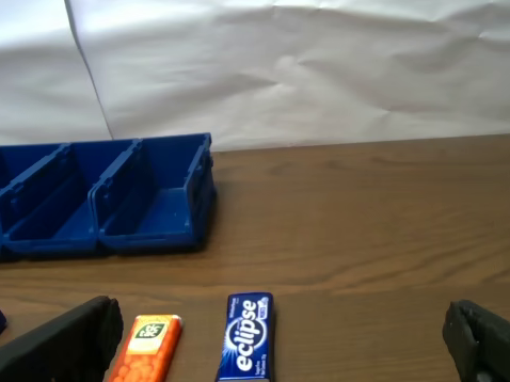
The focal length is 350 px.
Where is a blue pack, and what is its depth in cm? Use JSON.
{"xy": [246, 365], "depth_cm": 24.0}
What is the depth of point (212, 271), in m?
0.353
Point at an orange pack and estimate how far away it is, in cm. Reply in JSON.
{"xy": [142, 365], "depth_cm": 25.1}
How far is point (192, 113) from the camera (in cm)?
56.2
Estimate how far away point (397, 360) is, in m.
0.259
